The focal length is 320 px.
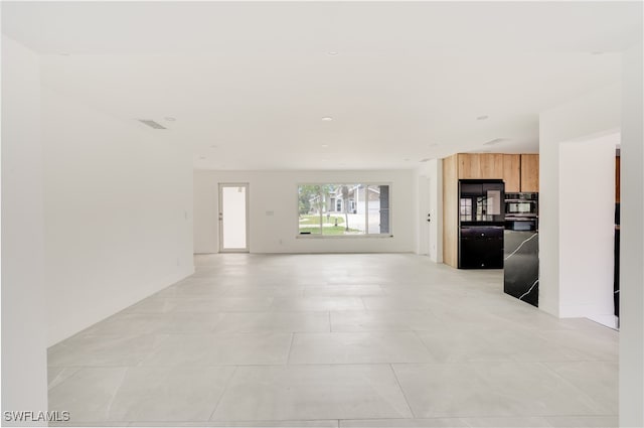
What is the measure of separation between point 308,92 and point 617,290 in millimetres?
4240

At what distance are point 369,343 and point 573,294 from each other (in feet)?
8.54

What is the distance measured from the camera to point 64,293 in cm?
326

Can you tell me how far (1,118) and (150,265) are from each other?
12.2ft

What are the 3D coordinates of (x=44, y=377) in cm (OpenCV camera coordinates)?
(-149, 87, 172)

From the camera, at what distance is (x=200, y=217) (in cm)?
938

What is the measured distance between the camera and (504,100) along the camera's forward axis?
3.42 m

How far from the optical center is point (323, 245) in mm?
9531

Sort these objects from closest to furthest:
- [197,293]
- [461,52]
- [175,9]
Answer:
[175,9] < [461,52] < [197,293]

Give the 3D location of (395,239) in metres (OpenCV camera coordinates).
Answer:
(2.18, 0.74, 9.48)

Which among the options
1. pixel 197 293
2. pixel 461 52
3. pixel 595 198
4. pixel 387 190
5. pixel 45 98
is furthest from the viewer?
pixel 387 190

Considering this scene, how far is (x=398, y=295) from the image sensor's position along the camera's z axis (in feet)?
15.6

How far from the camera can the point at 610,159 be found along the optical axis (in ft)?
12.4

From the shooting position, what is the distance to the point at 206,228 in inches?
370

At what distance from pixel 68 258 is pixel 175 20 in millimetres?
2999

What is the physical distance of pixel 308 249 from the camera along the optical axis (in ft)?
31.3

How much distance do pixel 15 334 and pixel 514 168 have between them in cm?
789

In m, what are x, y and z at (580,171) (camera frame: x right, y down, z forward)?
(2.99, -0.49, 3.73)

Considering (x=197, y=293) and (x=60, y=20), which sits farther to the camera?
(x=197, y=293)

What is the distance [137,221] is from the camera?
14.9ft

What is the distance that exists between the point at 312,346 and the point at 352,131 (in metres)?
3.03

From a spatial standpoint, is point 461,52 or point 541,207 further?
point 541,207

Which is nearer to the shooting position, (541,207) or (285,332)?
(285,332)
